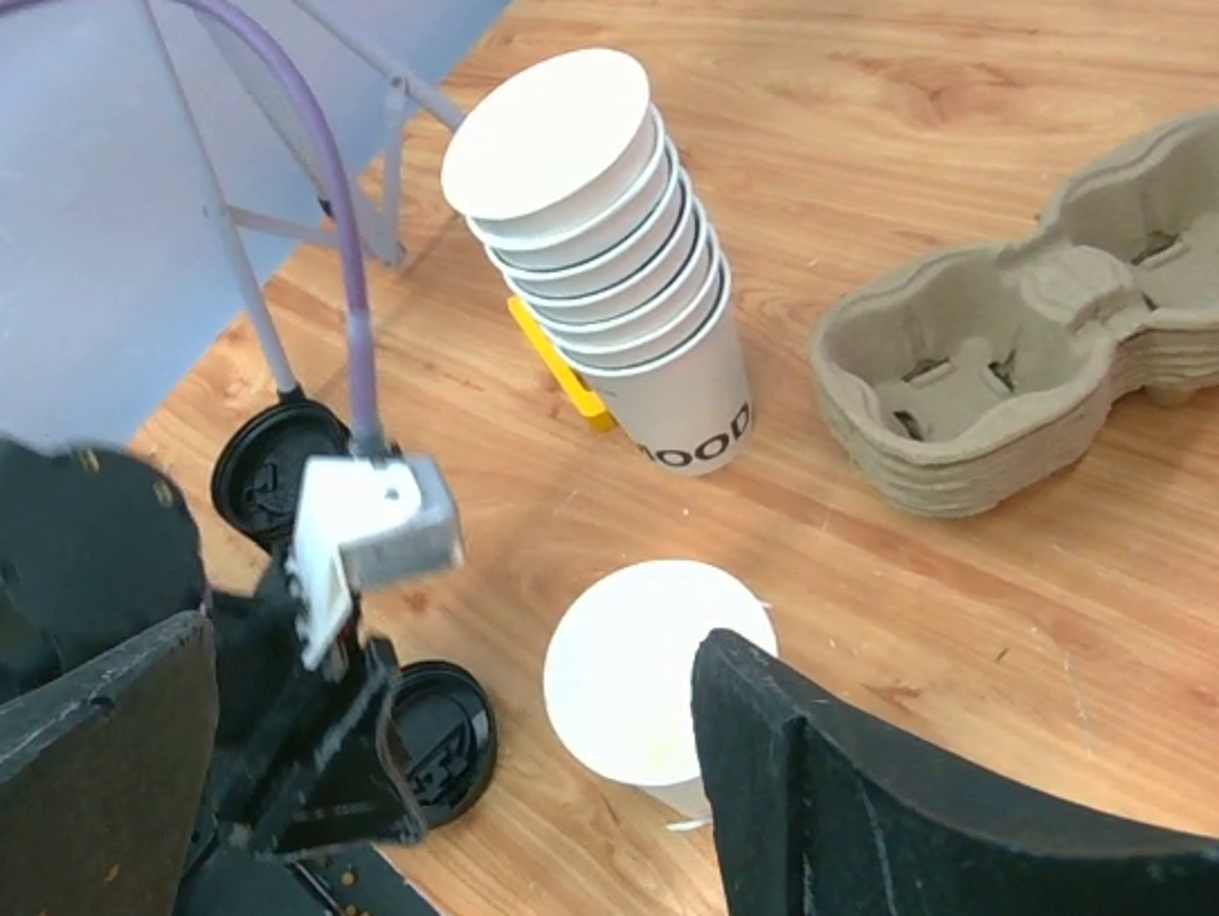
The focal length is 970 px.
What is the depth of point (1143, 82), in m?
0.525
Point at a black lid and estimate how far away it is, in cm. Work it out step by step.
Pixel: (441, 712)
Endpoints: (428, 662), (467, 810)
Apparent span = √((467 − 428)² + (810 − 662)²) = 153 px
Actual span ≈ 8.1 cm
Depth = focal length × actual span ÷ apparent span = 970 × 8.1 ÷ 153 = 51.4 cm
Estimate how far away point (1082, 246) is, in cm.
39.8
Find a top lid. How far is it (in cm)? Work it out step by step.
Pixel: (549, 131)
Endpoints: (446, 199), (641, 69)
Apparent span = √((641 − 446)² + (199 − 69)²) = 234 px
Actual span ≈ 8.9 cm
Depth = focal length × actual span ÷ apparent span = 970 × 8.9 ÷ 234 = 36.9 cm
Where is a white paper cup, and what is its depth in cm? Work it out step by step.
Pixel: (642, 617)
Endpoints: (609, 780), (696, 563)
Apparent span = √((696 − 609)² + (780 − 563)²) = 234 px
Actual span ≈ 8.8 cm
Depth = focal length × actual span ÷ apparent span = 970 × 8.8 ÷ 234 = 36.5 cm
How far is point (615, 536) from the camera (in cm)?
52.6
